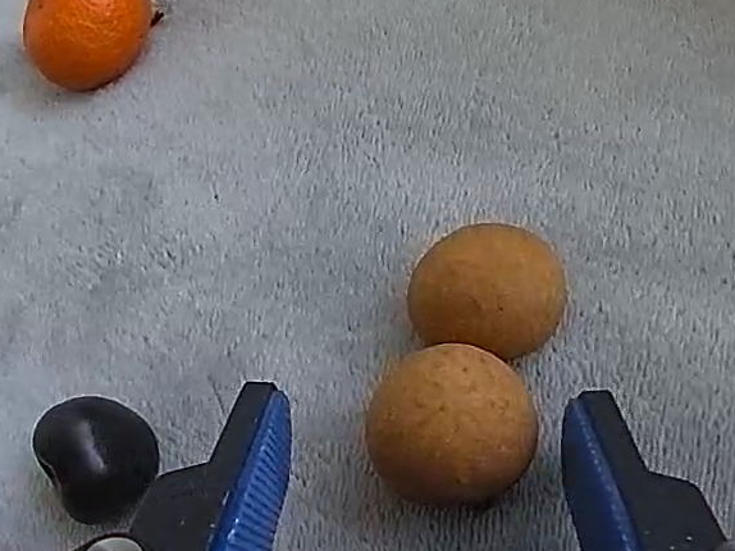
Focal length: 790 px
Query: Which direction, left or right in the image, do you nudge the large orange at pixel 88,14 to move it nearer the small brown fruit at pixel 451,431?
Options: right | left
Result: right
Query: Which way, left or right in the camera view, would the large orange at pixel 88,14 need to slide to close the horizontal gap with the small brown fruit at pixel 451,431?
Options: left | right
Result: right
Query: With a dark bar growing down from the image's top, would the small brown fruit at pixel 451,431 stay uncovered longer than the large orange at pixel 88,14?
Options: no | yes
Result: yes
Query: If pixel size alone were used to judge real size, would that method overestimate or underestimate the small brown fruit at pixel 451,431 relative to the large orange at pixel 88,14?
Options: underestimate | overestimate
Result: overestimate
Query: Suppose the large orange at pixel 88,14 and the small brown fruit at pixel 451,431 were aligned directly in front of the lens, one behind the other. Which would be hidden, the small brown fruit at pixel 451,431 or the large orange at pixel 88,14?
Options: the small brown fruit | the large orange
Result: the large orange
